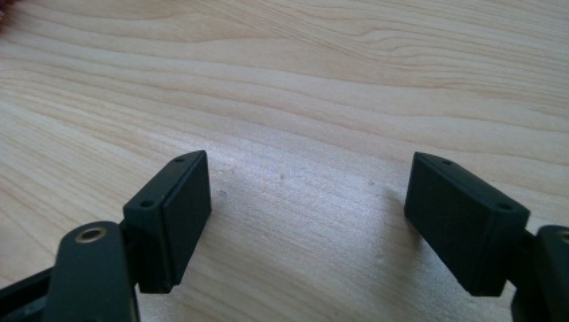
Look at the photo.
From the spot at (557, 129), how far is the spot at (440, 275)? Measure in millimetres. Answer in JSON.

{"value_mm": 85}

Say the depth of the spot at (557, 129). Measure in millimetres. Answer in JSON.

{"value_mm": 120}

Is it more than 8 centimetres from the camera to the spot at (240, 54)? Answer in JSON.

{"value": true}

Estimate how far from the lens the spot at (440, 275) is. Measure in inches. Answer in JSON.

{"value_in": 3.6}

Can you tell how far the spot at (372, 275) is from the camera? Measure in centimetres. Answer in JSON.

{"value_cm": 9.2}

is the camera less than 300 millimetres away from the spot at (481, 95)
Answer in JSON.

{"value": true}

